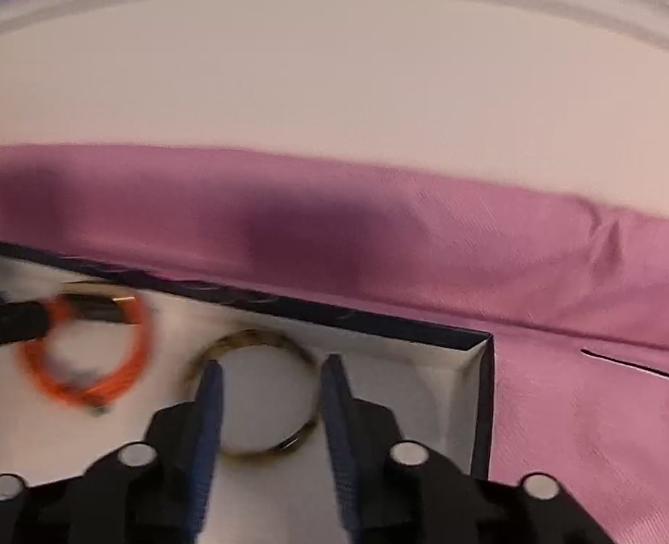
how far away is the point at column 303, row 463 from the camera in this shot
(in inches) The point at column 303, row 463 sits about 6.5 in away.
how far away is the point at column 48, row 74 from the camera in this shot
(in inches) The point at column 48, row 74 sits about 8.6 in away.
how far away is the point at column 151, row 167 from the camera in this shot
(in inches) The point at column 151, row 167 sits about 9.4 in away.
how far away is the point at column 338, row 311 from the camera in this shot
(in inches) The point at column 338, row 311 sits about 7.1 in away.
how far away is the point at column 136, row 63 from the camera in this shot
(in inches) The point at column 136, row 63 sits about 8.2 in away.
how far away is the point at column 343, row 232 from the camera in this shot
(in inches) The point at column 343, row 232 sits about 9.2 in away.
